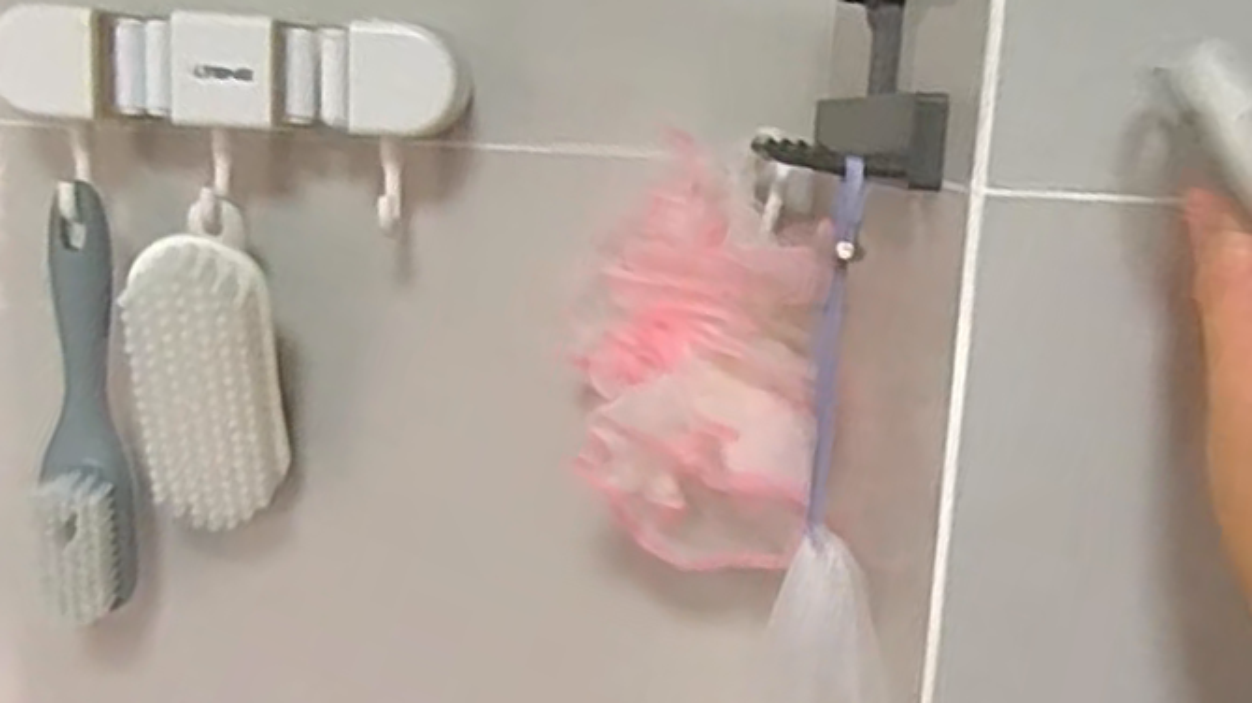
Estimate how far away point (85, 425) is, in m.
0.513
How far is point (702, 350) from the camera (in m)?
0.468
